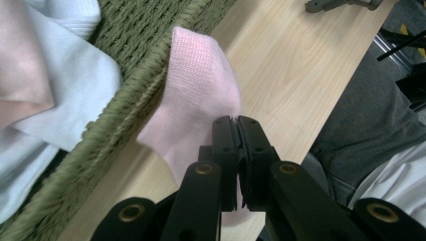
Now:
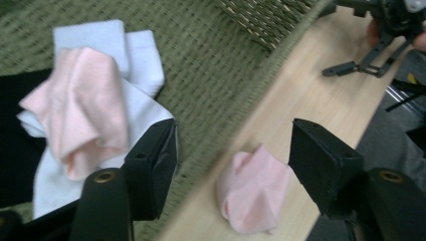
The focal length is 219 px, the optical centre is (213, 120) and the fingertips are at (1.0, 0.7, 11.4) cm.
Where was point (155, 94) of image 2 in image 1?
[88, 34]
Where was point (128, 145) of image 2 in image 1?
[52, 99]
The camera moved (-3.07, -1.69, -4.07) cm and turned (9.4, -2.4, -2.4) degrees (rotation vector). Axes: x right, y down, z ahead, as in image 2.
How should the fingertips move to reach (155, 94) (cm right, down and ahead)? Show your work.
Same point in image 1: (88, 34)
Lens distortion: small
Without the rotation = (88, 34) rotated by (-9.4, 2.4, 2.4) degrees = (108, 70)
Parallax in x = 108 - 155 = -47 px
Pixels from centre = 108 - 213 = -105 px
Depth = (focal length · move right - pixels from centre · move ahead) / parallax = (219 · (-3.07) - (-105) · (-4.07)) / (-47) = (-672.33 - 427.35) / (-47) = -1099.68 / (-47) = 23.4 cm
Right of the camera = (x - centre x) · depth / focal length = (155 - 213) · 23.4 / 219 = -6.2 cm
Down from the camera = (y - centre y) · depth / focal length = (94 - 120) · 23.4 / 219 = -2.8 cm
From the fingertips = (right, down, depth) - fingertips = (-6.2, -2.8, 23.4) - (1.0, 0.7, 11.4) = (-7.2, -3.5, 12.0) cm
Would the fingertips close on that exact spot? no
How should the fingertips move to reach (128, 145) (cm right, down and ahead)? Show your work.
Same point in image 1: (52, 99)
Lens distortion: small
Without the rotation = (52, 99) rotated by (-9.4, 2.4, 2.4) degrees = (67, 129)
Parallax in x = 67 - 128 = -61 px
Pixels from centre = 67 - 213 = -146 px
Depth = (focal length · move right - pixels from centre · move ahead) / parallax = (219 · (-3.07) - (-146) · (-4.07)) / (-61) = (-672.33 - 594.22) / (-61) = -1266.55 / (-61) = 20.8 cm
Right of the camera = (x - centre x) · depth / focal length = (128 - 213) · 20.8 / 219 = -8.1 cm
Down from the camera = (y - centre y) · depth / focal length = (145 - 120) · 20.8 / 219 = 2.4 cm
From the fingertips = (right, down, depth) - fingertips = (-8.1, 2.4, 20.8) - (1.0, 0.7, 11.4) = (-9.1, 1.7, 9.4) cm
Would the fingertips close on that exact spot? no
